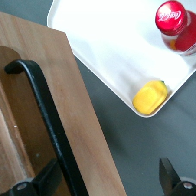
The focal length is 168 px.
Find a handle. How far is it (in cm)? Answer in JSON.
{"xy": [43, 112], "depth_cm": 13.3}
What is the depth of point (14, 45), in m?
0.168
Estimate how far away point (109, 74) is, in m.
0.400
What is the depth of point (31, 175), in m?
0.139
